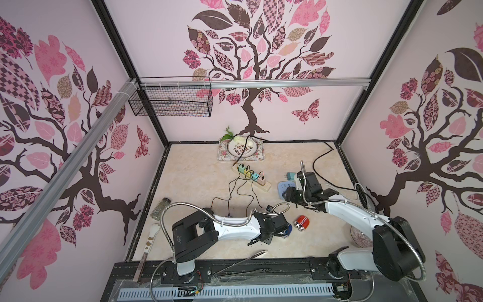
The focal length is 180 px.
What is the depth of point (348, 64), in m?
0.93
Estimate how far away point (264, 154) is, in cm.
115.5
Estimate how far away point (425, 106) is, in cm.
68.7
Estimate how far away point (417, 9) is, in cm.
70.8
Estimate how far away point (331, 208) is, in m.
0.60
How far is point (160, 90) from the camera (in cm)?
93.4
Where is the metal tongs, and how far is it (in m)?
(264, 252), 0.805 m
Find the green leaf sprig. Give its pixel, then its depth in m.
(229, 135), 1.207 m
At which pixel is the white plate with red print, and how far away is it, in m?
(251, 148), 1.183 m
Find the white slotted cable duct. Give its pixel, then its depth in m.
(302, 288), 0.719 m
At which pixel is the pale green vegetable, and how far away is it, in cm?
(239, 139), 118.3 cm
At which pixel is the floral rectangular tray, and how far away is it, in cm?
(223, 154), 115.9 cm
